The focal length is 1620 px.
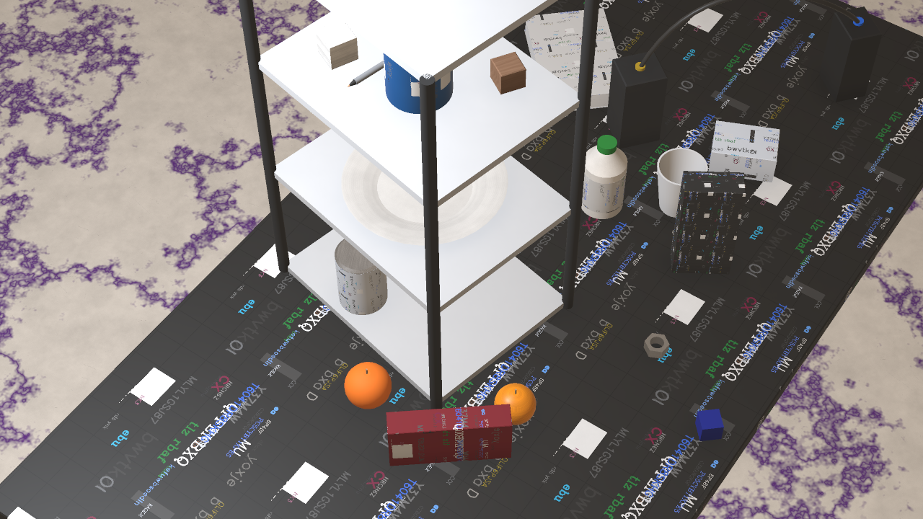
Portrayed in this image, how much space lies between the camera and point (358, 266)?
2.349 meters

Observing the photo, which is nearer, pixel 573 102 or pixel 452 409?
pixel 573 102

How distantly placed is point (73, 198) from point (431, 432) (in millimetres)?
1610

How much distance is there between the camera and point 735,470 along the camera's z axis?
10.260 ft

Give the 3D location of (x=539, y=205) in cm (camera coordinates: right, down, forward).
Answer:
(10.9, -7.7, 227.5)

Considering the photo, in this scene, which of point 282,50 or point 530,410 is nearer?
point 282,50

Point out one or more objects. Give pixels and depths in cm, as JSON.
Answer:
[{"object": "nut", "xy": [657, 340], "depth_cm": 240.6}, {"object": "can", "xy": [358, 281], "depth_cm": 236.0}]

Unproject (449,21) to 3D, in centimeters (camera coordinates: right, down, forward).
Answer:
(-1.4, -27.5, 187.1)

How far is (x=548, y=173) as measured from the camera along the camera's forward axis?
2620 millimetres

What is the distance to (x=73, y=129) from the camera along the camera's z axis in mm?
3686

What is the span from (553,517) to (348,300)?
1.486 ft

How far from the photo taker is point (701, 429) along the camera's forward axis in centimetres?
228.5

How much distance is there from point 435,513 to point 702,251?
1.913ft

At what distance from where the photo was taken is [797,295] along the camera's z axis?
8.093ft

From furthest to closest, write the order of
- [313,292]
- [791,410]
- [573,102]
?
[791,410], [313,292], [573,102]

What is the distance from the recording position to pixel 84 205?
3545 mm

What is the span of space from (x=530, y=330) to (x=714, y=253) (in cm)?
30.5

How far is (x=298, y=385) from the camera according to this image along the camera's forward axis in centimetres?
236.8
